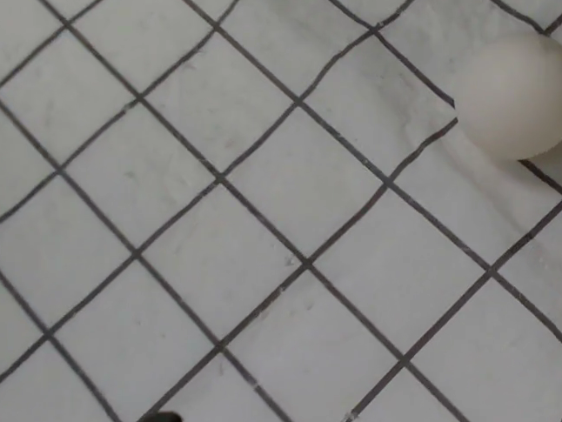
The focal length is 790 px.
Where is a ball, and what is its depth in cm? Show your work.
Location: (518, 86)
Edge pixels: (493, 44), (545, 150)
Span in pixels = sqrt((545 - 493)**2 + (150 - 44)**2) = 118 px
Actual span ~ 3.6 cm
Depth = focal length * actual span / span in pixels = 790 * 3.6 / 118 = 24.1 cm
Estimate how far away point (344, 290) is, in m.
0.25
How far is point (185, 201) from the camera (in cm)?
26.4
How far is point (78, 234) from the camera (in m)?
0.27
